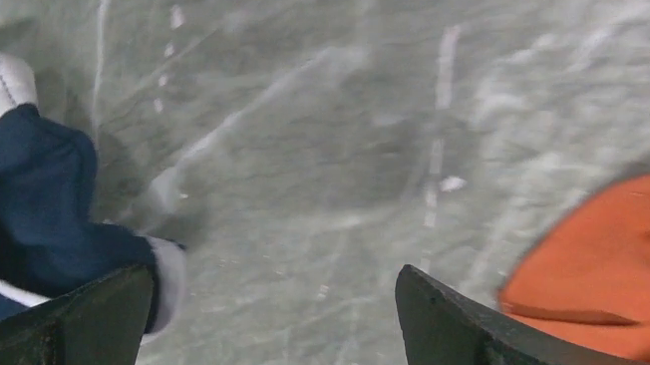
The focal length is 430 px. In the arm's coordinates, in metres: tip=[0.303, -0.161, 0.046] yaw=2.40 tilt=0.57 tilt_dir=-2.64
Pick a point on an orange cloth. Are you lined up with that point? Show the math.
Orange cloth: at (608, 286)
Going straight down, the gripper lands at: (257, 232)
Gap right in the picture: about 0.174 m
Gap up in the picture: about -0.037 m
Picture right, in the arm's axes = (cos(yaw), sin(yaw)) = (cos(2.40), sin(2.40)) = (-0.737, 0.675)
Picture up, in the arm's axes = (-sin(yaw), cos(yaw)) = (-0.675, -0.737)
Move = gap right * picture right + gap up * picture up = 0.174 * (-0.737, 0.675) + (-0.037) * (-0.675, -0.737) = (-0.103, 0.145) m
Goal = tip + move = (0.303, -0.161) + (-0.103, 0.145) = (0.200, -0.016) m
Length of the move = sqrt((-0.103)^2 + 0.145^2) = 0.178 m
Lined up (within 0.02 m)? 0.178 >= 0.02, so no
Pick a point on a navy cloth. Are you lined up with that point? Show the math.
Navy cloth: at (0, 183)
Going straight down, the gripper lands at: (257, 232)
Gap right in the picture: about -0.089 m
Gap up in the picture: about 0.029 m
Picture right, in the arm's axes = (cos(yaw), sin(yaw)) = (cos(2.40), sin(2.40)) = (-0.737, 0.675)
Picture up, in the arm's axes = (-sin(yaw), cos(yaw)) = (-0.675, -0.737)
Move = gap right * picture right + gap up * picture up = -0.089 * (-0.737, 0.675) + 0.029 * (-0.675, -0.737) = (0.046, -0.081) m
Goal = tip + move = (0.303, -0.161) + (0.046, -0.081) = (0.349, -0.242) m
Length of the move = sqrt(0.046^2 + (-0.081)^2) = 0.093 m
Lined up (within 0.02 m)? 0.093 >= 0.02, so no
